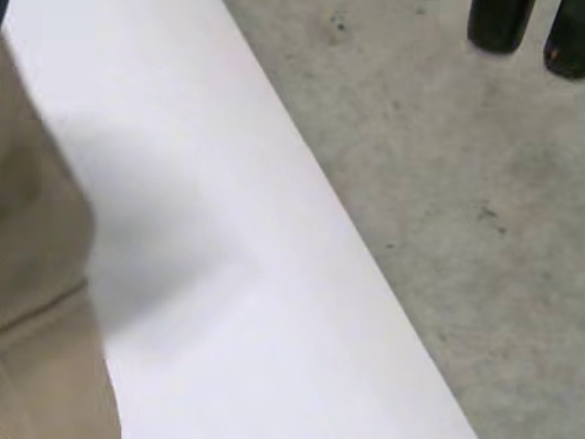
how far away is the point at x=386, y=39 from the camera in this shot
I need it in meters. 0.546 meters
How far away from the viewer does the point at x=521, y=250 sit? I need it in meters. 0.553 meters
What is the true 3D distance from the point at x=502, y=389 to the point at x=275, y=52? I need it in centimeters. 36.2 centimeters
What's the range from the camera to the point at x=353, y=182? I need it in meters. 0.580 meters
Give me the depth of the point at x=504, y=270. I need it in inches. 22.1 inches
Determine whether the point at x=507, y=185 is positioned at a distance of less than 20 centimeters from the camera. nope
